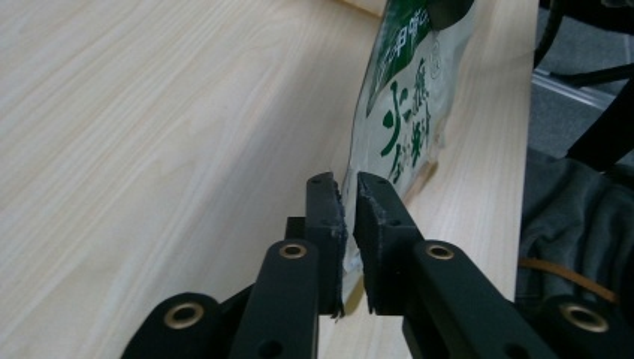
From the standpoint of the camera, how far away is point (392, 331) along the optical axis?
0.19m

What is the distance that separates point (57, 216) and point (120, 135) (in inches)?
2.60

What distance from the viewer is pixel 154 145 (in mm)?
231

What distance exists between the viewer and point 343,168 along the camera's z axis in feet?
0.80

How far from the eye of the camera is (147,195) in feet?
0.70

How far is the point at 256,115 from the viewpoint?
0.25 metres

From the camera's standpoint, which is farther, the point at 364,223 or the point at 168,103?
the point at 168,103

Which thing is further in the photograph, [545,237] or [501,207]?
[545,237]

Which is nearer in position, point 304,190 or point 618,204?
point 304,190

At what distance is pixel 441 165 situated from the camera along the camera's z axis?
0.834 ft

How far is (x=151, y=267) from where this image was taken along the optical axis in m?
0.19

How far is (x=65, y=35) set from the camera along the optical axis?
267 mm

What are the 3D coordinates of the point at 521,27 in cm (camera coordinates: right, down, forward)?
(22.6, -16.6, 35.3)

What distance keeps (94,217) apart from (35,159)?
0.06 metres

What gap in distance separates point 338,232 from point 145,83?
9.50 inches

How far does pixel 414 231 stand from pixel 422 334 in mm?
23

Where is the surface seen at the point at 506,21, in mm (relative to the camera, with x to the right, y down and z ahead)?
(210, -173, 354)

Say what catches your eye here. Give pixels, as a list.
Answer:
- bag (407,96)
